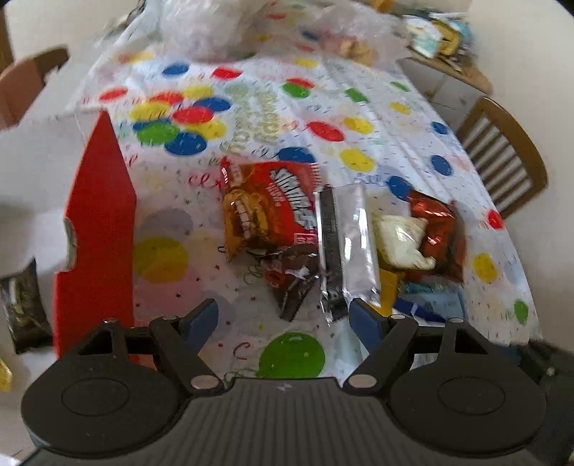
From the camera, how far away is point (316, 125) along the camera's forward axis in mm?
330

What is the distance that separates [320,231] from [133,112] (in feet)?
0.950

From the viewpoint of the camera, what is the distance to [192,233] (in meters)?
0.228

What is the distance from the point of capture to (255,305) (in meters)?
0.209

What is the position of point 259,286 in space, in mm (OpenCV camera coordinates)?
(-20, 39, 218)

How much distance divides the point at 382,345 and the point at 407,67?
0.864m

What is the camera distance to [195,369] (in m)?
0.064

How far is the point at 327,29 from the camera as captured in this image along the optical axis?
0.454m

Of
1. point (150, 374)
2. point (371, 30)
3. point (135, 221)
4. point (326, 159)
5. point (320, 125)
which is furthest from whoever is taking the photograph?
point (371, 30)

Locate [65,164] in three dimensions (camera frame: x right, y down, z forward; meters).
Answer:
(-0.185, -0.063, 0.165)

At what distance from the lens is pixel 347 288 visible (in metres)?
0.198

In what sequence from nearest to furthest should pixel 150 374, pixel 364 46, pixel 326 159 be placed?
1. pixel 150 374
2. pixel 326 159
3. pixel 364 46

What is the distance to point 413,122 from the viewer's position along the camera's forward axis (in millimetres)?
408

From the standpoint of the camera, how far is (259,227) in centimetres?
20.6

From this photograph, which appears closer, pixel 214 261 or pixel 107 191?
pixel 107 191

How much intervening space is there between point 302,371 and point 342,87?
43.2 centimetres

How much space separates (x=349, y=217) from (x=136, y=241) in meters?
0.186

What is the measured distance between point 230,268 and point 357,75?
467mm

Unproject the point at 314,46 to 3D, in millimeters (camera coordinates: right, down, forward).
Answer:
(69, -436, 492)

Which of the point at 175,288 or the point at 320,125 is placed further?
the point at 320,125

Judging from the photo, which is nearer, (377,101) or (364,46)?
(377,101)

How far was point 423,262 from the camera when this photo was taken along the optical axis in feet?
0.690

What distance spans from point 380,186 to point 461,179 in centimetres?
19.0
